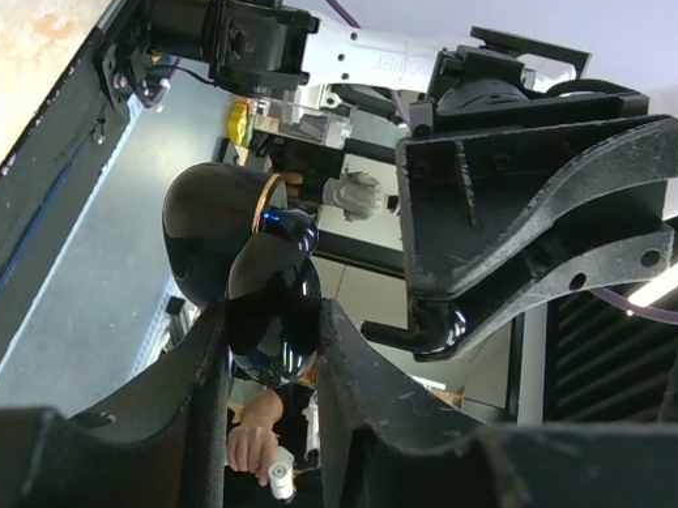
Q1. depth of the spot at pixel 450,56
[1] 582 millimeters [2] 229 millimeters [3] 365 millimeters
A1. 3

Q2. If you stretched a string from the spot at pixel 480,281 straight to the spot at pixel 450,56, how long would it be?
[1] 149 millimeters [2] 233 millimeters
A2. 2

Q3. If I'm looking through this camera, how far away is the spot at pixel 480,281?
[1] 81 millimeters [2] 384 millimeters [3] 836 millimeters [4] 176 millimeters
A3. 4

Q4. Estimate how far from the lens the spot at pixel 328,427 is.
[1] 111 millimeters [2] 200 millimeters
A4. 1

